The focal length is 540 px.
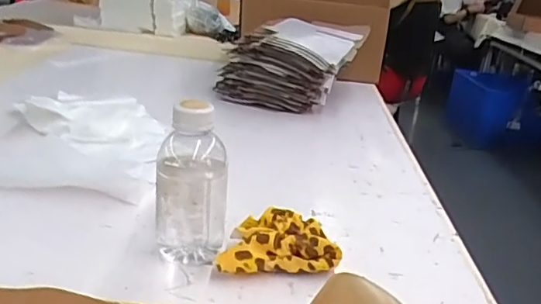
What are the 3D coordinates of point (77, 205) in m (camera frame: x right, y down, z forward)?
(-0.226, 0.062, 0.632)

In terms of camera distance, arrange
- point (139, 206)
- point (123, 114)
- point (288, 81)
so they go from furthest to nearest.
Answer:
point (288, 81) > point (123, 114) > point (139, 206)

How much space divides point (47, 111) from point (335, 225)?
0.500 m

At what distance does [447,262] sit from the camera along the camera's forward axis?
0.583 m

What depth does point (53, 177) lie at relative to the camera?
0.666 metres

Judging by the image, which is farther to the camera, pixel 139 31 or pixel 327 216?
pixel 139 31

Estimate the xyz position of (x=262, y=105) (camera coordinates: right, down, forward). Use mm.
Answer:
(-17, -95, 1109)

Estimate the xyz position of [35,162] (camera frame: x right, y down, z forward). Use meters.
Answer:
(-0.296, 0.013, 0.678)

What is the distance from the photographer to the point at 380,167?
0.837 metres

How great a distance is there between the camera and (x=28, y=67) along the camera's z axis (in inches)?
50.15

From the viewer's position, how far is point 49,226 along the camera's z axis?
573 millimetres

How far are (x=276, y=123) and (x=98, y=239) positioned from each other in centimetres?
52.2

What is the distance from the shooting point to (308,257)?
53.4 centimetres

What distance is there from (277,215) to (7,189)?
0.337 metres

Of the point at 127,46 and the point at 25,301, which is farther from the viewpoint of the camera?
the point at 127,46

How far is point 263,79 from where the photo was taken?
1078mm

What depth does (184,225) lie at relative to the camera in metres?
0.518

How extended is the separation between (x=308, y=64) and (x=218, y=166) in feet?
1.811

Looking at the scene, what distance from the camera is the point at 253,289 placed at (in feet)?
1.672

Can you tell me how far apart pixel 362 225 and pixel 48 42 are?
1.137m

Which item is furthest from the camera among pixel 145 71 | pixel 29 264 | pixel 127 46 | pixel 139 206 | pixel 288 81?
pixel 127 46

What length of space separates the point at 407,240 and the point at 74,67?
102.6 centimetres

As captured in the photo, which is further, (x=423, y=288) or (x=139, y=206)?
(x=139, y=206)
